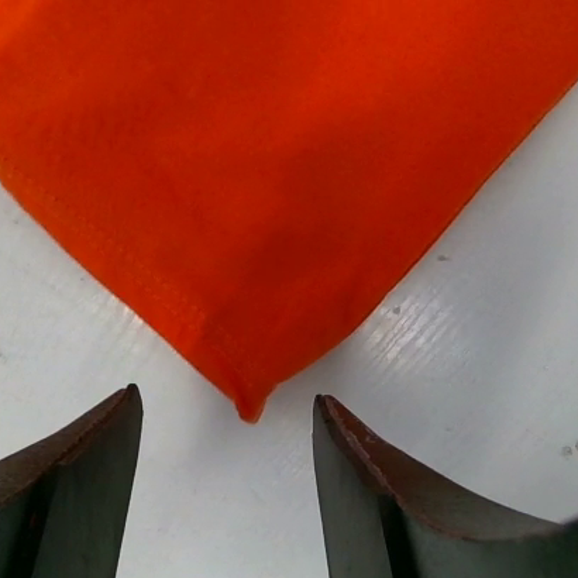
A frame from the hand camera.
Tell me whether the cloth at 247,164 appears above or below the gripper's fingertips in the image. above
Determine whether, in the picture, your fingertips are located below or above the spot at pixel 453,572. above
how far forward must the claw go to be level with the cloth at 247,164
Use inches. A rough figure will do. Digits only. 3
